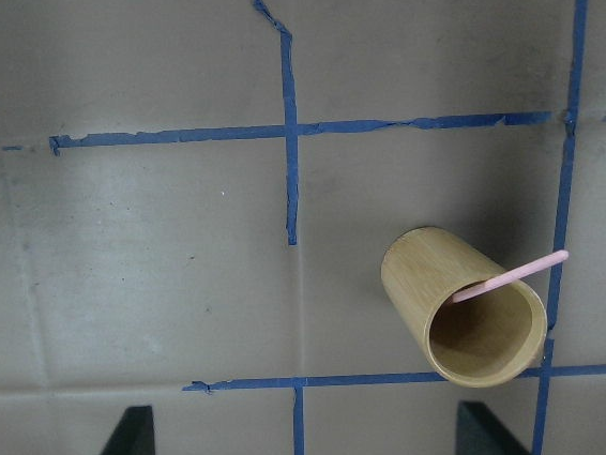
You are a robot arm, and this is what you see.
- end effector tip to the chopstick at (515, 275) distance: 0.210 m.
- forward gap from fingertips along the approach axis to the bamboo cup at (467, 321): 0.248 m.
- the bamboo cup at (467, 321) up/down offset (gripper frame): Down: 0.036 m.
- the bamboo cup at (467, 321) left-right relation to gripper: Right.
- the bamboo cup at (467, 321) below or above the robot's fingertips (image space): Above.
